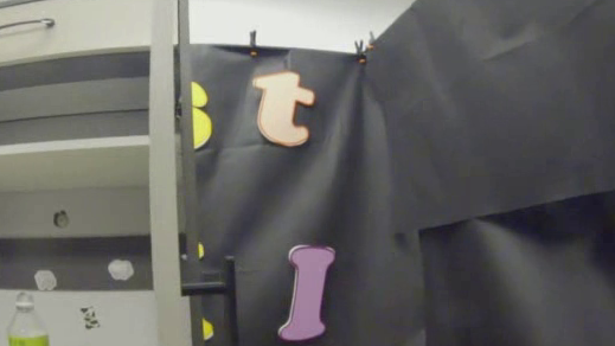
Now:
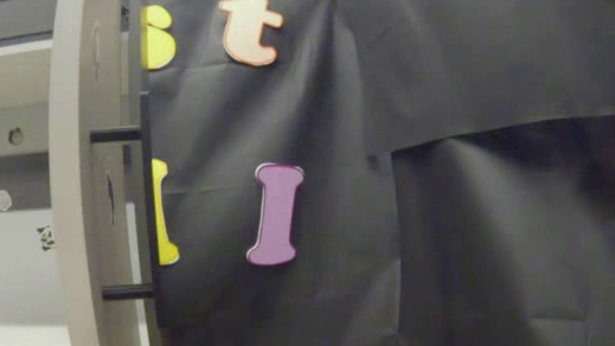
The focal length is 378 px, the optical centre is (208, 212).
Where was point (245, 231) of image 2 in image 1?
[278, 310]
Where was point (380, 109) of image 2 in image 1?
[408, 187]
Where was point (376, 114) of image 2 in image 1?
[404, 192]
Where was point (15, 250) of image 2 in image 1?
[59, 327]
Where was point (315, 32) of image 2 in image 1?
[346, 107]
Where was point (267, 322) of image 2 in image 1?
out of view
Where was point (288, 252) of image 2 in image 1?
[318, 329]
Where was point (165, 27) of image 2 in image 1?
[201, 106]
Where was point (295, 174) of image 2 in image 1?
[327, 255]
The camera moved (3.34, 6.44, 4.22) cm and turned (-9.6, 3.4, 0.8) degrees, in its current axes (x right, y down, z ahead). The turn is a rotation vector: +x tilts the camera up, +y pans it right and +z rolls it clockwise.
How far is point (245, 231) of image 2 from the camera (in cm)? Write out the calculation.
Match in image 1: (278, 310)
Lens distortion: too large to triangulate
Depth by eye ≈ 95.5 cm
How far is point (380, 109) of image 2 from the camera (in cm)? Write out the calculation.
Match in image 1: (408, 187)
Lens distortion: too large to triangulate
Depth by eye ≈ 86.1 cm
